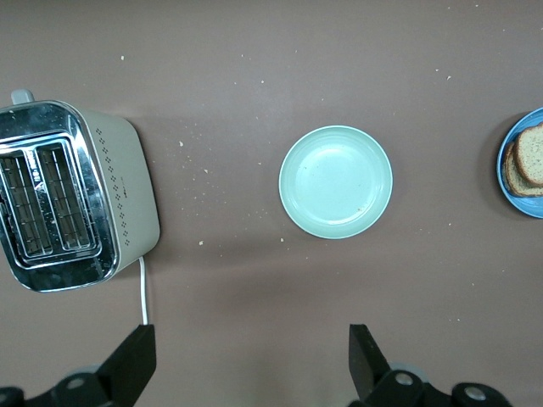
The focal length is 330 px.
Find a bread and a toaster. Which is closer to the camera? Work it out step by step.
Bread: at (529, 144), depth: about 54.2 cm
Toaster: at (78, 207), depth: about 44.5 cm
Depths: 44.5 < 54.2
Closer to the camera: toaster
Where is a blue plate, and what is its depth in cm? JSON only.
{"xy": [530, 205], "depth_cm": 58.6}
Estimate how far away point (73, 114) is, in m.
0.409
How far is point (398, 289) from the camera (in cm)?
62.2
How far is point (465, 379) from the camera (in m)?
0.647
